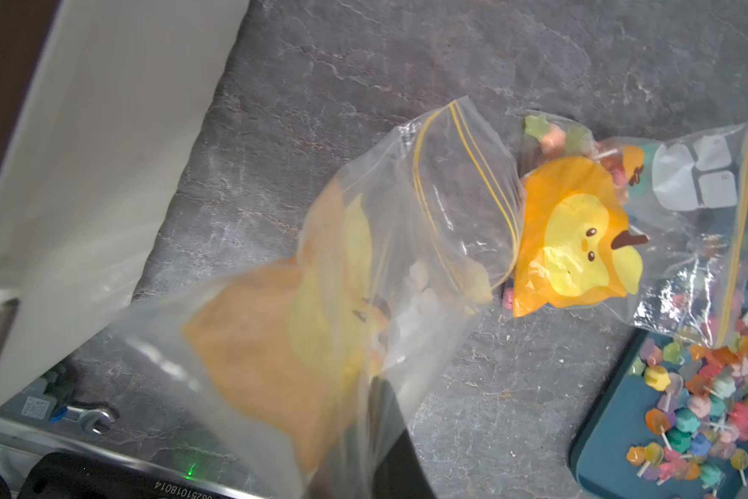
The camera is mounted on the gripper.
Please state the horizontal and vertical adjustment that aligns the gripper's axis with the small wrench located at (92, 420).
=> To line the gripper up with the small wrench located at (92, 420) in its own frame, it should move 20.3 centimetres to the left and 12.1 centimetres down.
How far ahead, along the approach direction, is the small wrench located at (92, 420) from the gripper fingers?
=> Around 6.9 centimetres forward.
